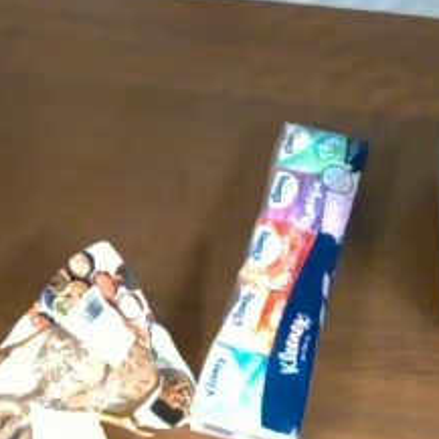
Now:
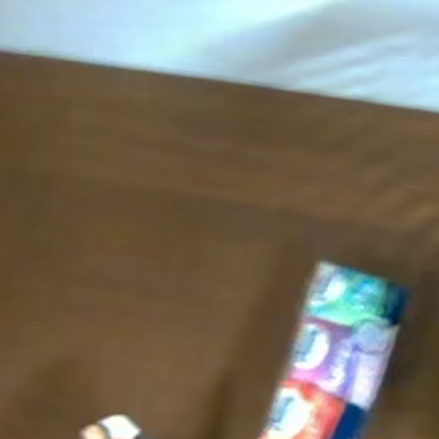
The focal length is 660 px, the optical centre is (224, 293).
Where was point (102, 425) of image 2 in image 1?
[87, 254]
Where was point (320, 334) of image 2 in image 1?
[290, 179]
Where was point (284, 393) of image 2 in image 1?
[260, 229]
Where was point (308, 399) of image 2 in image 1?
[282, 233]
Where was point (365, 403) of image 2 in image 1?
[335, 233]
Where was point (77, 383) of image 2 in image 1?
[57, 252]
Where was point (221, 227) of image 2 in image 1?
[189, 114]
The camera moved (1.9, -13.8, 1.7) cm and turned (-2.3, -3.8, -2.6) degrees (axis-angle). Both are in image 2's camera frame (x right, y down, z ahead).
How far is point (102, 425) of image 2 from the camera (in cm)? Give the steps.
In image 1: (87, 254)
Lens distortion: small
With the camera's turn undone = (87, 254) rotated by (2.3, 3.8, 2.6) degrees = (134, 223)
Parallax in y = 223 - 425 = -202 px
Pixels from centre = 223 - 293 = -70 px
Depth = (focal length × move down - pixels from centre × move ahead) / parallax = (660 × (-13.8) - (-70) × 1.7) / (-202) = (-9108 - (-119)) / (-202) = -8989 / (-202) = 44.5 cm
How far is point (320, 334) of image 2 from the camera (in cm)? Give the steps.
In image 1: (290, 179)
Lens distortion: small
With the camera's turn undone = (290, 179) rotated by (2.3, 3.8, 2.6) degrees = (341, 155)
Parallax in y = 155 - 334 = -179 px
Pixels from centre = 155 - 293 = -138 px
Depth = (focal length × move down - pixels from centre × move ahead) / parallax = (660 × (-13.8) - (-138) × 1.7) / (-179) = (-9108 - (-234.6)) / (-179) = -8873.4 / (-179) = 49.6 cm
